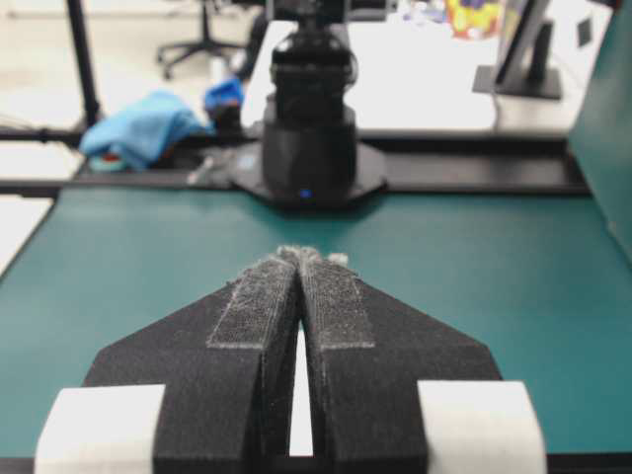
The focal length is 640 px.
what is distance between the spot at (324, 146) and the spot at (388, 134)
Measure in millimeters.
224 millimeters.
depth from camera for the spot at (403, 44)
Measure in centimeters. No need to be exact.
152 centimeters.
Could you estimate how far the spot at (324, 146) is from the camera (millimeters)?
766 millimeters.
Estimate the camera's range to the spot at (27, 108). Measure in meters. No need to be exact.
2.95 meters.
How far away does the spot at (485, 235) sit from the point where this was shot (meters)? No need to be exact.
0.75 meters.
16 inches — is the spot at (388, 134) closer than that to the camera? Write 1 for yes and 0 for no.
0
